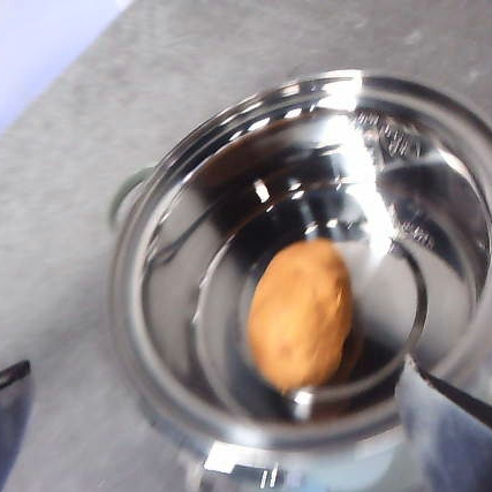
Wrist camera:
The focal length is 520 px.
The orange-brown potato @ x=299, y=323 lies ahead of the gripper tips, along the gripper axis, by 0.15 m.
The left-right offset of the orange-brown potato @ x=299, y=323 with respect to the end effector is 0.05 m to the right.
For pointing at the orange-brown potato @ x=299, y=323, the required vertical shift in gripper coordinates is down.
